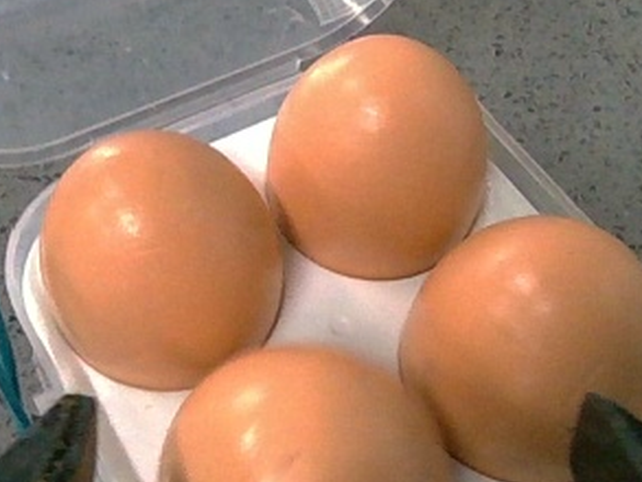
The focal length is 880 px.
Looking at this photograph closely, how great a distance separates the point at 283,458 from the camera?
11.3 cm

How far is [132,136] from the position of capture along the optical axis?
0.138 m

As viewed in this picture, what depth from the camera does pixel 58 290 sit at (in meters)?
0.136

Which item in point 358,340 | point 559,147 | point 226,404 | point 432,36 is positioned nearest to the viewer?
point 226,404

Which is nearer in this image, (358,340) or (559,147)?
(358,340)

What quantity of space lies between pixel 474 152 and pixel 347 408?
0.202ft

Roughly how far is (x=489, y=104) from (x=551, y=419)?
0.413ft

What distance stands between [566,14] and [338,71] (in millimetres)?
132

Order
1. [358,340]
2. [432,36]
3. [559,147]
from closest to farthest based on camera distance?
[358,340]
[559,147]
[432,36]

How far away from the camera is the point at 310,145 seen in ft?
0.505

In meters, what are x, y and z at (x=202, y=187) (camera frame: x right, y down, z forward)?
(-0.019, -0.008, 0.137)

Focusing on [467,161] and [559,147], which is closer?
[467,161]

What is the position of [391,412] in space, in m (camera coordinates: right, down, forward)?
(0.009, 0.024, 0.121)

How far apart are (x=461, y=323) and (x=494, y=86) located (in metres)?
0.122

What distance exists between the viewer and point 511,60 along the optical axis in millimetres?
248

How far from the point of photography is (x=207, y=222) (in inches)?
5.33

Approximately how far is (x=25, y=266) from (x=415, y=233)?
68 millimetres

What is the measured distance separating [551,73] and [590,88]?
0.011 meters

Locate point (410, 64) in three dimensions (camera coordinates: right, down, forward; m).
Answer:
(0.016, -0.031, 0.156)

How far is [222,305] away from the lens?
0.137 metres

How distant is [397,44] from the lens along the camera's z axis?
0.522 feet

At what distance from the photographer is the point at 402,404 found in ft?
0.411
